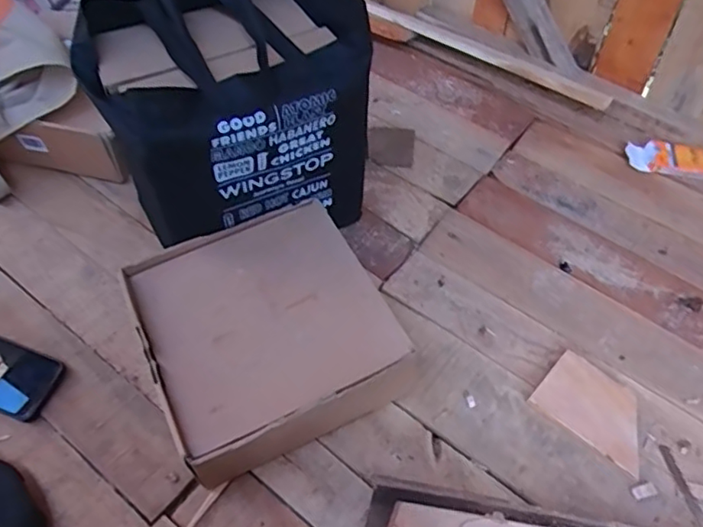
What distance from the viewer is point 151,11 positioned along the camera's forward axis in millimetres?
670

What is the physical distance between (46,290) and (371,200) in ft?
1.58

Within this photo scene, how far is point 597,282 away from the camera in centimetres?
81.3

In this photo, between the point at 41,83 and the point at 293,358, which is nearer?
the point at 293,358

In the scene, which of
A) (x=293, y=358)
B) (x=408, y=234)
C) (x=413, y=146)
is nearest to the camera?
(x=293, y=358)

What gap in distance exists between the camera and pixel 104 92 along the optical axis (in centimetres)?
65.6

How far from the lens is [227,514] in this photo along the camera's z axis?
2.066 ft

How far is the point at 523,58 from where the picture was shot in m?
1.03

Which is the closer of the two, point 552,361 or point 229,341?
point 229,341

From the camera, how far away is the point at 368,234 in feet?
2.80

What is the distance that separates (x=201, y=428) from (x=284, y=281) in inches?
7.63

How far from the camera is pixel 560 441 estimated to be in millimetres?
675

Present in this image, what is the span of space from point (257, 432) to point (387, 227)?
1.260 ft

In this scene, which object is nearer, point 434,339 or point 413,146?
point 434,339

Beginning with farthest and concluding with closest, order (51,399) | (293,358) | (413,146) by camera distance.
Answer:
1. (413,146)
2. (51,399)
3. (293,358)

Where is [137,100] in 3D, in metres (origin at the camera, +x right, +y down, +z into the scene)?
(-0.228, -0.173, 0.623)

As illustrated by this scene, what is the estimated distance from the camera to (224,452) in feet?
1.87

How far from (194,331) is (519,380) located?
0.40 meters

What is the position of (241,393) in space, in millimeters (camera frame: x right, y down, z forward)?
(-115, 136, 611)

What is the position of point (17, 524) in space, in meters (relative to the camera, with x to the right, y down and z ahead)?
(-0.341, 0.266, 0.599)

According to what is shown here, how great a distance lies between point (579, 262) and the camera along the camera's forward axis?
32.69 inches

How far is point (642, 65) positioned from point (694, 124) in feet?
0.42

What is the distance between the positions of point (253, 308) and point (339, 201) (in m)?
0.21
